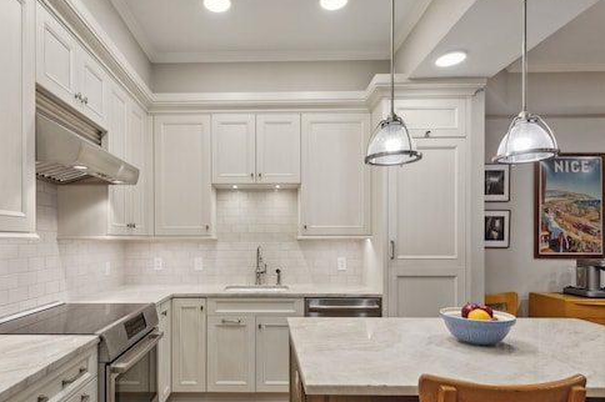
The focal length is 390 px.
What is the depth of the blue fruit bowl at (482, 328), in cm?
160.2
